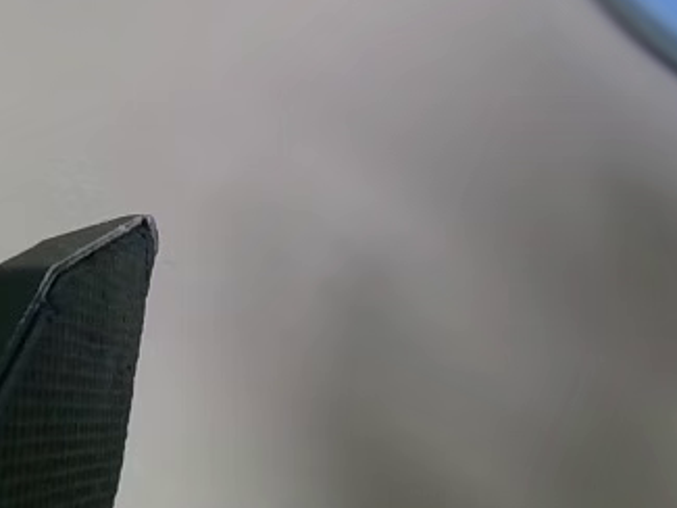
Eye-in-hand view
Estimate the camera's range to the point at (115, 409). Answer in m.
0.089 m.
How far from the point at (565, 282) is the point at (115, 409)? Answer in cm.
10.2 cm.
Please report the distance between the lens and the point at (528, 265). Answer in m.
0.167 m.
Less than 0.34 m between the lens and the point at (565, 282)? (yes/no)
Yes.
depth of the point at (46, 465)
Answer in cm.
7.1 cm.
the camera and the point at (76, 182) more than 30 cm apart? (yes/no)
No.
